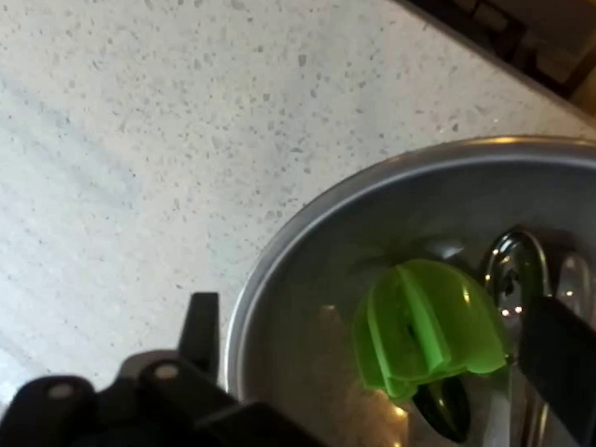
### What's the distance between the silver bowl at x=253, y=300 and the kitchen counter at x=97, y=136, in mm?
approximately 143 mm

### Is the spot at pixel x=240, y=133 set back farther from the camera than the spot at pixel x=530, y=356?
yes

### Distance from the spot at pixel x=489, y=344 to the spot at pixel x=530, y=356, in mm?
approximately 62 mm

